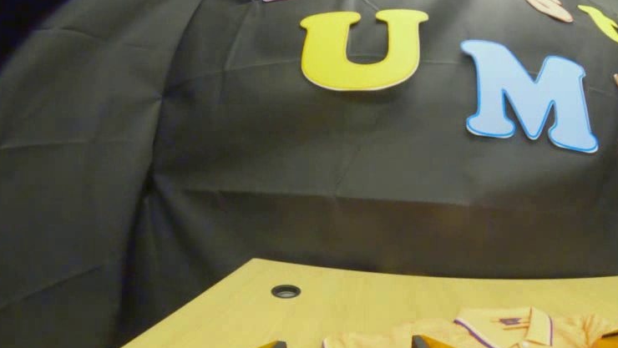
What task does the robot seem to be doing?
It seems to be about to handle or fold a piece of clothing on the table, though the task hasn't clearly started.
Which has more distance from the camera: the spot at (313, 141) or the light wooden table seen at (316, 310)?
Of the two, the light wooden table seen at (316, 310) and the spot at (313, 141), the farther is the spot at (313, 141).
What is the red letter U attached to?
The letter U is yellow, not red, and it is on a black cloth-like backdrop.
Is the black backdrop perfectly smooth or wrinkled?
It is wrinkled, with visible creases and folds.
